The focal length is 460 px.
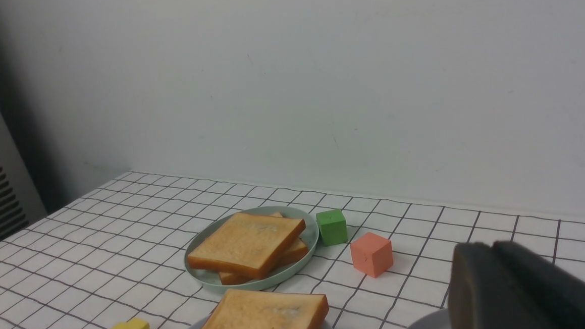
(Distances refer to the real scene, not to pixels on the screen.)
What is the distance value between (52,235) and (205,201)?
0.875 ft

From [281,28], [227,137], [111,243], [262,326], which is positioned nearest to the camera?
[262,326]

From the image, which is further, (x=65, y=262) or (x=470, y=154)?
(x=65, y=262)

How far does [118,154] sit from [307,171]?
48.0 cm

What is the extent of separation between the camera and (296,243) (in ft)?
1.981

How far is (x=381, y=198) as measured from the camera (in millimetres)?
714

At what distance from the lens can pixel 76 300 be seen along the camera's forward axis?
0.616 m

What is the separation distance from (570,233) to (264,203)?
443mm

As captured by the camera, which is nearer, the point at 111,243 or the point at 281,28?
the point at 281,28

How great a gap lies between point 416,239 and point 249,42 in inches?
15.39

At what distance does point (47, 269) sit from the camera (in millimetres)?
707

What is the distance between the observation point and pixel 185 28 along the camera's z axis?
0.771 metres

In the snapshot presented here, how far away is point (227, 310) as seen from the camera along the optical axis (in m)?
0.481

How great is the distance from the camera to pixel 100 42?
0.894m

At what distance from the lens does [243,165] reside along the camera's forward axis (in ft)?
2.767

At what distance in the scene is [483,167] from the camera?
2.017ft

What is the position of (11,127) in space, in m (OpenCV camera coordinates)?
(-0.725, -0.096, 1.208)

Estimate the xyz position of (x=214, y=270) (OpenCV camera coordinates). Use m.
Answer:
(-0.102, 0.139, 0.602)

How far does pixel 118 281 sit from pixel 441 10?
0.553 m

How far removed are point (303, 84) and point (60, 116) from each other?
2.163 feet

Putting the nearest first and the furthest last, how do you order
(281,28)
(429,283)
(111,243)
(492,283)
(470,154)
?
(492,283) → (429,283) → (470,154) → (281,28) → (111,243)

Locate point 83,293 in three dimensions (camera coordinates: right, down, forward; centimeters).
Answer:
(-28.3, 17.5, 63.0)

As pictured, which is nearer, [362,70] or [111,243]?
[362,70]
